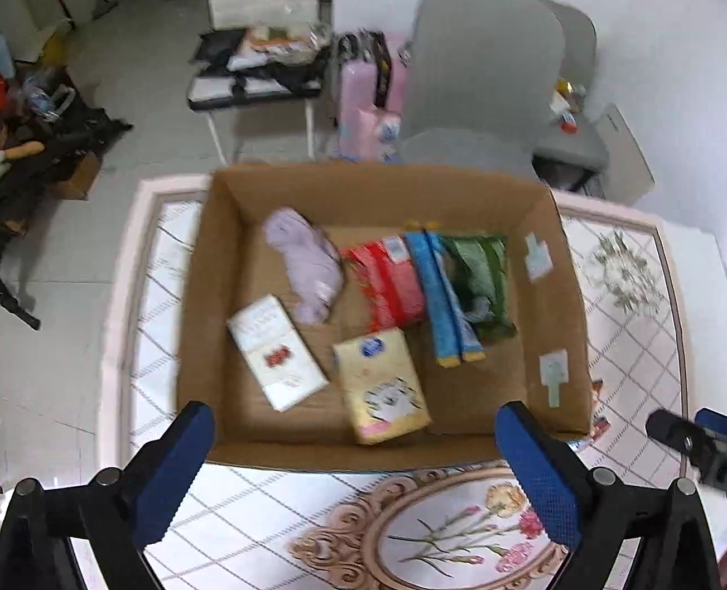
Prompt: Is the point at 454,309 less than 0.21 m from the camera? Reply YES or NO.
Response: NO

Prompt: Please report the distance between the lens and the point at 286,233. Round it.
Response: around 0.33 m

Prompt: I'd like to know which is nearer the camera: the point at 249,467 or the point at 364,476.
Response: the point at 249,467

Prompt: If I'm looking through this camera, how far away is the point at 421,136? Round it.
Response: around 0.83 m

